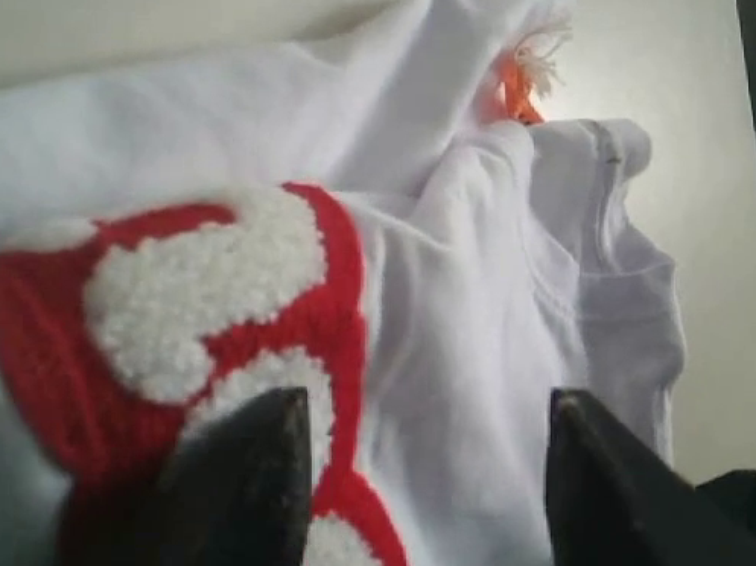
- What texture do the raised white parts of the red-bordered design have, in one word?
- Fuzzy
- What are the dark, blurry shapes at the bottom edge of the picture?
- They are the fingers of the gripper.
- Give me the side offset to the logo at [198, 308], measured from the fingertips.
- 32 millimeters left
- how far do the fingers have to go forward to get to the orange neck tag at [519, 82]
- Approx. 151 millimeters
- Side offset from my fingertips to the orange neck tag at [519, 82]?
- 30 millimeters right
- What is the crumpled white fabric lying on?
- The fabric is lying on a pale, flat surface.
